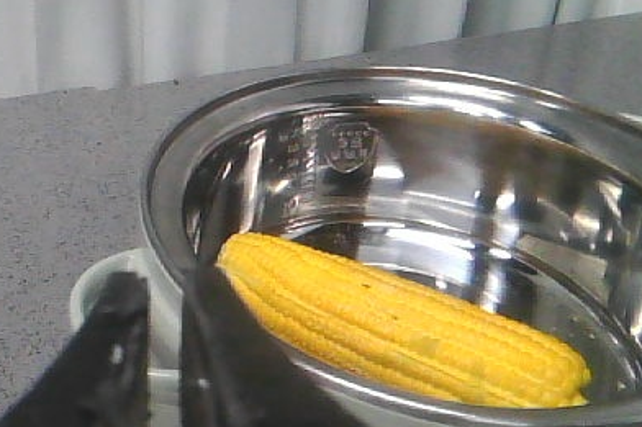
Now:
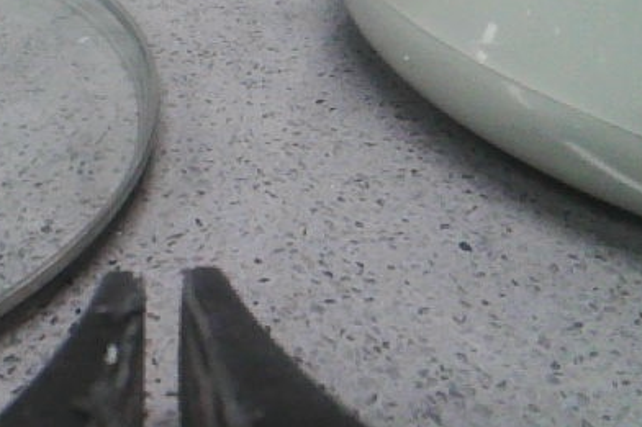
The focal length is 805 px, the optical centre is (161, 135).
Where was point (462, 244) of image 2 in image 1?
out of view
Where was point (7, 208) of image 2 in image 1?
out of view
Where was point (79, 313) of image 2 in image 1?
out of view
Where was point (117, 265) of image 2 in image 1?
out of view
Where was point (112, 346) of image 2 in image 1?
on the gripper
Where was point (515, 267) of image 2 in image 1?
out of view
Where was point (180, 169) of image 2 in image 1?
out of view
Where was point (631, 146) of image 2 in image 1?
out of view
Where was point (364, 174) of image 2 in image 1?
out of view
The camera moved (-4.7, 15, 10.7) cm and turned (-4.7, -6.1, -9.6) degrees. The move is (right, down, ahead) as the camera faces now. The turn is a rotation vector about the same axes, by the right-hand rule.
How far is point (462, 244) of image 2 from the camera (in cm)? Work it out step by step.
In image 1: out of view, so can't triangulate
Estimated depth ~ 20.3 cm
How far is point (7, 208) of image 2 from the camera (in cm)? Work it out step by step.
In image 1: out of view, so can't triangulate
Estimated depth ~ 20.0 cm
